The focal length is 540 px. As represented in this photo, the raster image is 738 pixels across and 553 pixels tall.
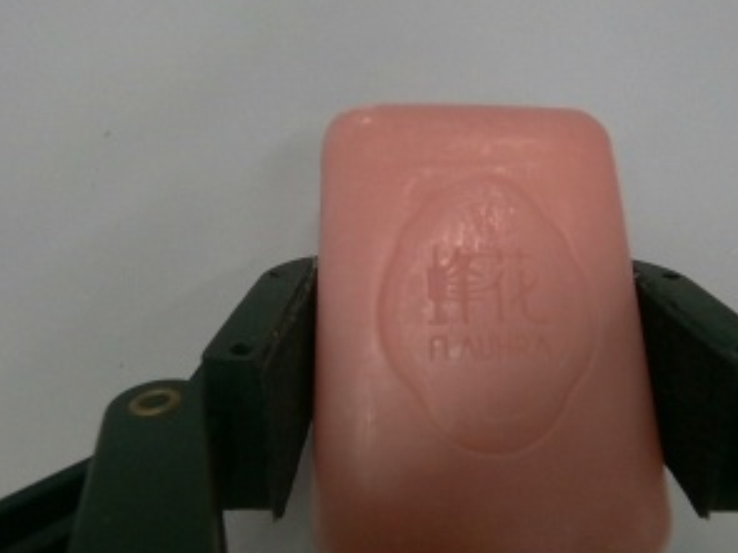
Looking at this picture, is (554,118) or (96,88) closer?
(554,118)

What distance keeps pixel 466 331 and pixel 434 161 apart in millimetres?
27

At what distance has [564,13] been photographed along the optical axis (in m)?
0.13

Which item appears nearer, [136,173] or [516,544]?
[516,544]

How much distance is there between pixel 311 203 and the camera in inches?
4.69

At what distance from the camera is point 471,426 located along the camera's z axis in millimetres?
74

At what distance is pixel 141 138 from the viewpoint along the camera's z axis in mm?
125

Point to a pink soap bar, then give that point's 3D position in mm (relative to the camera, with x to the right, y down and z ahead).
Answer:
[489, 344], at (17, 10, 77)

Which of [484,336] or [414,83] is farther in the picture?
[414,83]

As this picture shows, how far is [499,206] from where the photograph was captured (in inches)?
3.21

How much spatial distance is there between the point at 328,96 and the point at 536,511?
98mm

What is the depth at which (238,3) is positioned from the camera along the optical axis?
13.6cm

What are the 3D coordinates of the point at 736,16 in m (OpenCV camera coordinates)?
(0.096, -0.068, 0.132)

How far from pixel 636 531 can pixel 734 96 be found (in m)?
0.11

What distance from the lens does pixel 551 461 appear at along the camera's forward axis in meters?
0.07

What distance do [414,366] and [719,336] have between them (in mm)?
41

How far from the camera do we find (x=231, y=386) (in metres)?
0.07

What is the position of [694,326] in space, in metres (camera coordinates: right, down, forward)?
(0.045, 0.007, 0.072)
